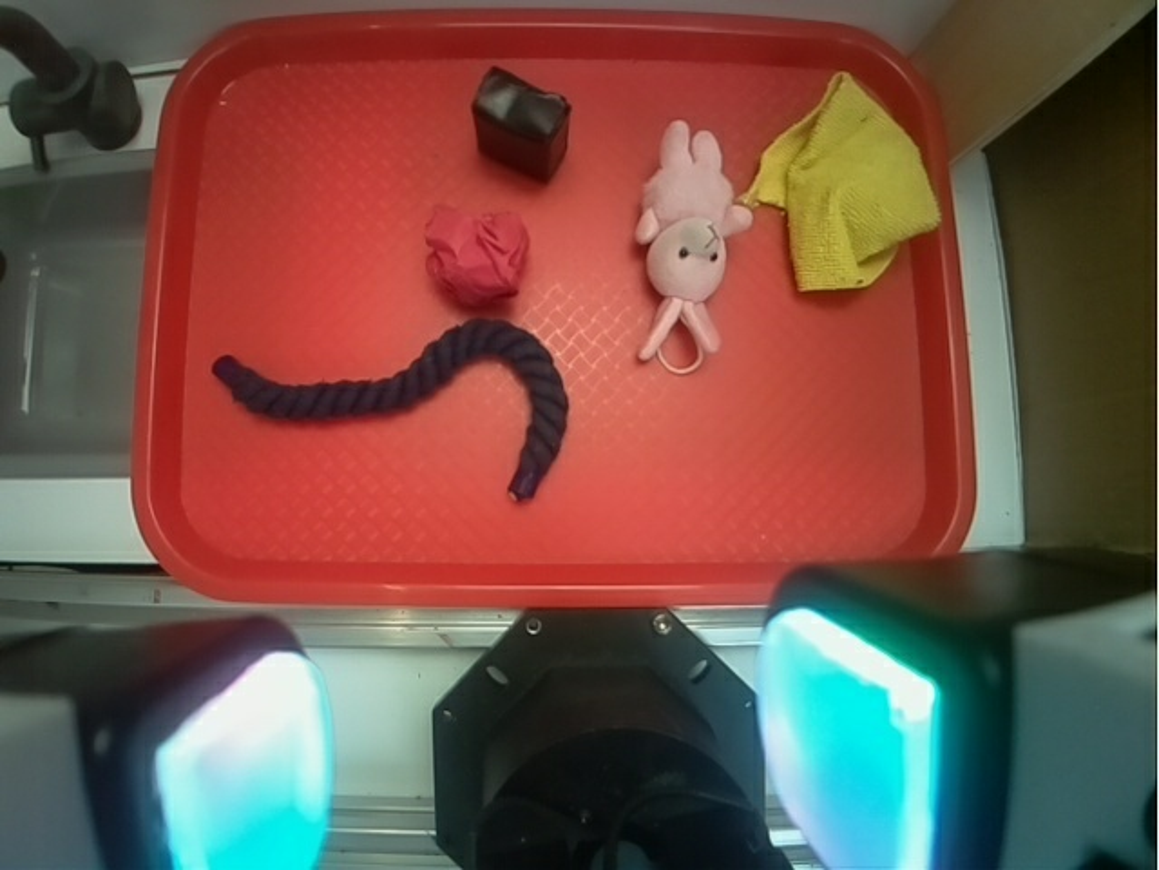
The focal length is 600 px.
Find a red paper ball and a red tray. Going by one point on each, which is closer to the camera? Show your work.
Red paper ball: at (477, 251), depth ≈ 25.0 cm
Red tray: at (545, 577), depth ≈ 27.6 cm
Depths: 25.0 < 27.6
Answer: red paper ball
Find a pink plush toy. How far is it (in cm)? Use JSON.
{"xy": [685, 240], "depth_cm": 26.2}
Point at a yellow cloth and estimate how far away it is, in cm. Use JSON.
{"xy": [842, 183], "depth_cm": 27.0}
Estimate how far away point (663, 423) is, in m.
0.289
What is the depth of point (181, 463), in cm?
28.3
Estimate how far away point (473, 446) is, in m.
0.286
